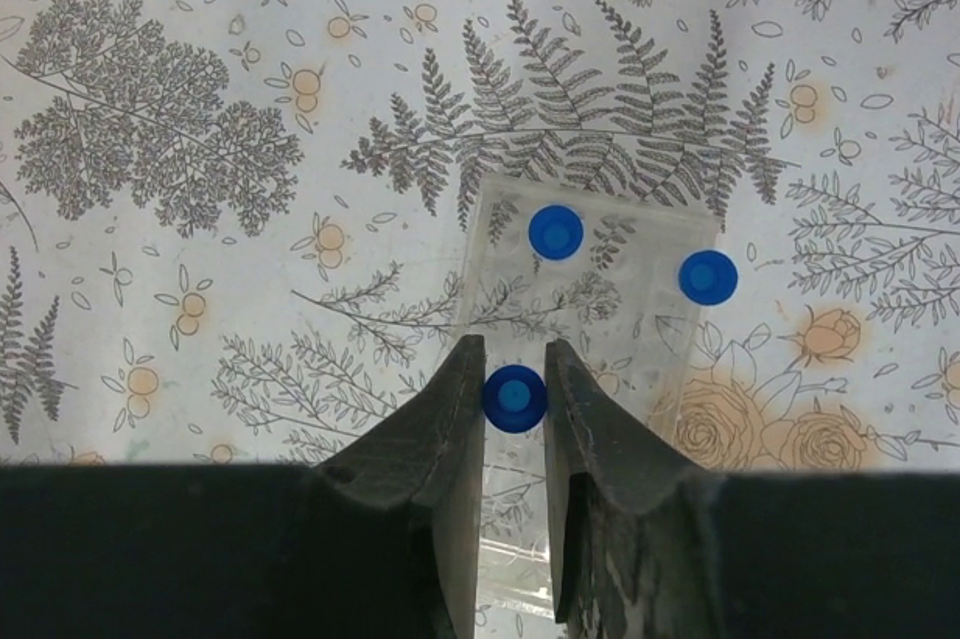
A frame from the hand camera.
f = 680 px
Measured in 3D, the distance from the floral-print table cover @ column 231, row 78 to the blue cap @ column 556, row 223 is 17cm.
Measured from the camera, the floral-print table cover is 26cm away.
